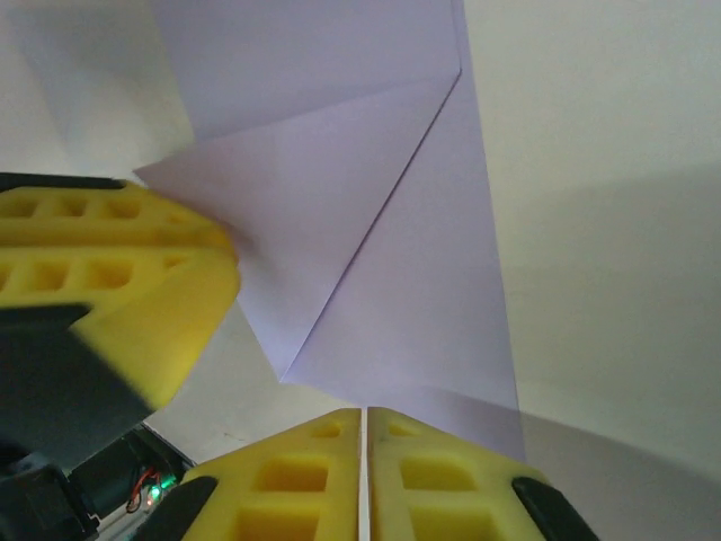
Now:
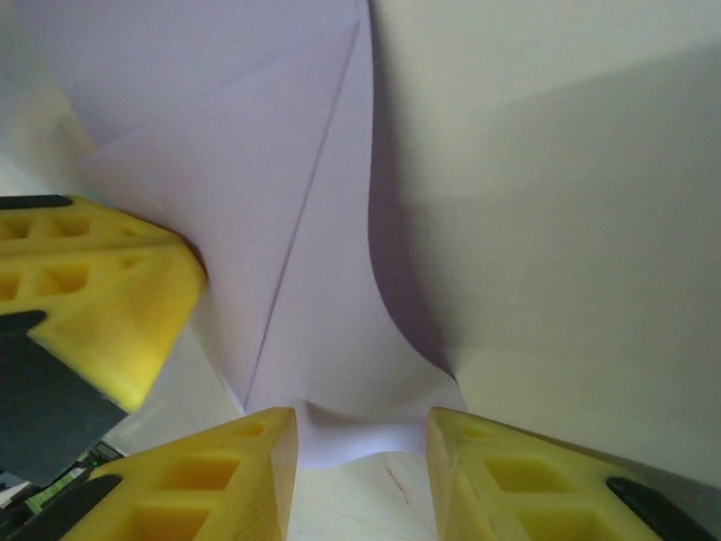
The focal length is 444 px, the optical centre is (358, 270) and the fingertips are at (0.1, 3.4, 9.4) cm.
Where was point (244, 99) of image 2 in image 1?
[343, 119]
